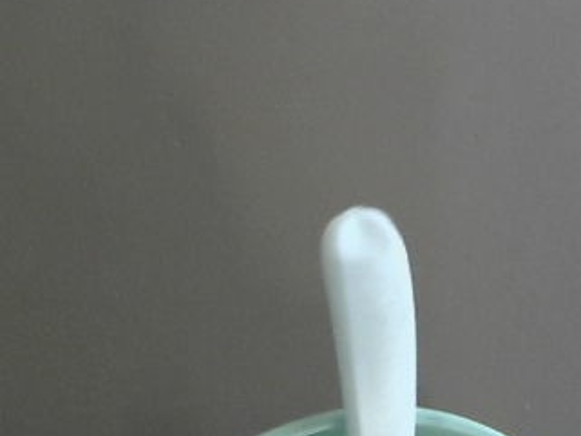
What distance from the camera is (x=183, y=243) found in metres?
0.23

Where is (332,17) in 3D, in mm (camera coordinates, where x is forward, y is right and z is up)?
(247, 12, 60)

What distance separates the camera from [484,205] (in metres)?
0.25

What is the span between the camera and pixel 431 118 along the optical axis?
25.1 centimetres

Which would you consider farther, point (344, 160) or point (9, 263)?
point (344, 160)

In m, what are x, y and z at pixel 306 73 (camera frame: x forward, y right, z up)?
(0.244, 0.005, 0.042)

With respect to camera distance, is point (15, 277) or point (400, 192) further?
point (400, 192)

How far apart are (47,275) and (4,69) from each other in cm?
5.5

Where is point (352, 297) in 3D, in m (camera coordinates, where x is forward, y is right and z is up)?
(0.240, 0.017, -0.022)

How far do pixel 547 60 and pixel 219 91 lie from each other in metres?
0.11

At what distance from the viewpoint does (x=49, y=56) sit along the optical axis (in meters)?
0.23

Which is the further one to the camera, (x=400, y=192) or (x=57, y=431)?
(x=400, y=192)

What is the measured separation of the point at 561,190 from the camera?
25.9 cm

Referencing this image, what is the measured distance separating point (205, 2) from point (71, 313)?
9.2 cm

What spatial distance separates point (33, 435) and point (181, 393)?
37 millimetres

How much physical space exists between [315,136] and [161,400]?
0.271 ft

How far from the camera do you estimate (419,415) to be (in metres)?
0.19

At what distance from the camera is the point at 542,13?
0.26 metres

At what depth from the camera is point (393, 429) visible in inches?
7.63

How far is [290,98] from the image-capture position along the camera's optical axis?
24.2 cm

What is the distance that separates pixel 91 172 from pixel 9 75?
3.3 centimetres
